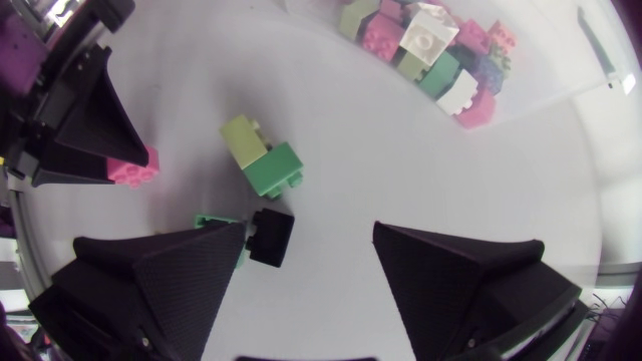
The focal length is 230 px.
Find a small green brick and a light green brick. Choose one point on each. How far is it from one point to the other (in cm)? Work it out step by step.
Small green brick: pixel (273, 171), depth ≈ 13.2 cm
Light green brick: pixel (357, 10), depth ≈ 15.7 cm
Offset across the image ≈ 14.9 cm
Depth offset = 15.7 − 13.2 = 2.5 cm
Straight-line distance = √(offset across the image² + depth offset²) = √(14.9² + 2.5²) = 15.1 cm
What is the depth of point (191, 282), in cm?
5.7
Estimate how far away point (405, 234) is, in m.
0.076
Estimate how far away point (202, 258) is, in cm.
6.5
